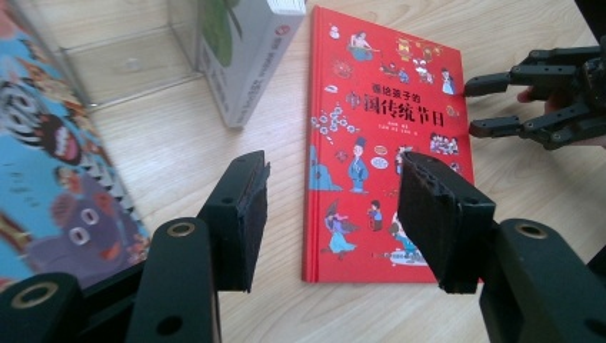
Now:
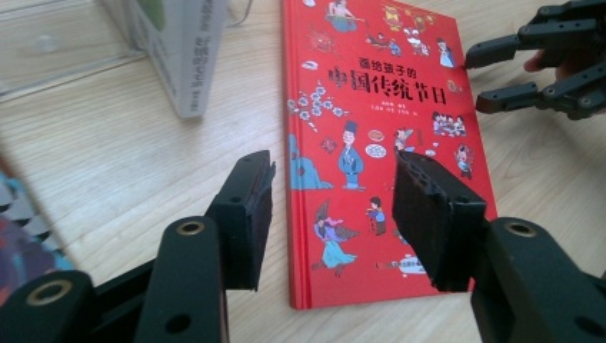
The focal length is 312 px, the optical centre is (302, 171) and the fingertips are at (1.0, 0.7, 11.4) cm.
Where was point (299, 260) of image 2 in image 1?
[311, 245]
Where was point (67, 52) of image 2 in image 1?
[147, 71]
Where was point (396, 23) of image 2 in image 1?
[407, 54]
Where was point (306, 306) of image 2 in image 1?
[314, 280]
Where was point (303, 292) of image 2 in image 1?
[313, 269]
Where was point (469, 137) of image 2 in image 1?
[461, 156]
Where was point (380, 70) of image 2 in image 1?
[389, 95]
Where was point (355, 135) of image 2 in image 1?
[363, 148]
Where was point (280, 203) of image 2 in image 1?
[299, 200]
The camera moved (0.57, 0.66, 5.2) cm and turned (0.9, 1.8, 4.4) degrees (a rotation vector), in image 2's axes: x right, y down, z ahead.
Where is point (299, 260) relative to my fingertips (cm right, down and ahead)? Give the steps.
Match in image 1: (311, 245)
Lens distortion: small, but there's too little parallax to triangulate reliably
Depth: about 18.3 cm
Right of the camera = (x - centre x) * depth / focal length = (299 - 302) * 18.3 / 312 = -0.2 cm
Down from the camera = (y - centre y) * depth / focal length = (260 - 171) * 18.3 / 312 = 5.2 cm
Offset = (right, down, depth) - fingertips = (-0.2, 5.2, 18.3) - (1.0, 0.7, 11.4) = (-1.2, 4.5, 6.9) cm
Would closing now pinch that exact spot? no
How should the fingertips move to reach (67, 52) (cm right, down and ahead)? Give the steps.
Match in image 1: (147, 71)
Lens distortion: small
Corrected for the turn = (147, 71) rotated by (-0.9, -1.8, -4.4) degrees = (128, 87)
Disparity in x = 128 - 67 = 61 px
Pixels from centre = 128 - 302 = -174 px
Depth = (focal length * move right - pixels from centre * move ahead) / disparity = (312 * 0.57 - (-174) * 5.2) / 61 = (177.84 - (-904.8)) / 61 = 1082.64 / 61 = 17.7 cm
Right of the camera: about -13.5 cm
Down from the camera: about -6.9 cm
Offset = (right, down, depth) - fingertips = (-13.5, -6.9, 17.7) - (1.0, 0.7, 11.4) = (-14.5, -7.6, 6.3) cm
Would closing now pinch that exact spot? no
